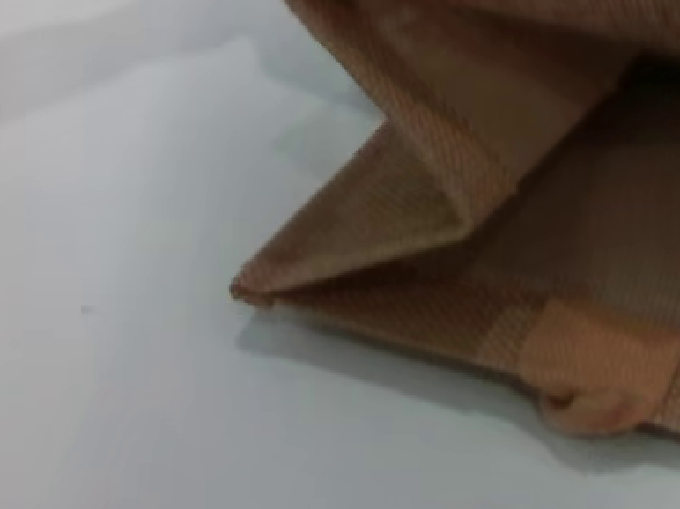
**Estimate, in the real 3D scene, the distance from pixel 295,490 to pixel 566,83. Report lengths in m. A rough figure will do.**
0.14 m or so.

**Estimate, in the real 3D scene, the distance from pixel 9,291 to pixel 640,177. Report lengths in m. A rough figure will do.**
0.20 m or so.

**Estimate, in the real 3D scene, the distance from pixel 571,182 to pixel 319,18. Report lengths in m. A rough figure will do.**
0.10 m or so.

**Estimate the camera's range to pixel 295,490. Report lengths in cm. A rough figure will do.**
It's about 26 cm away.

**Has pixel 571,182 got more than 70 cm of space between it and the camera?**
No.

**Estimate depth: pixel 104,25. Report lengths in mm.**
Its depth is about 458 mm.

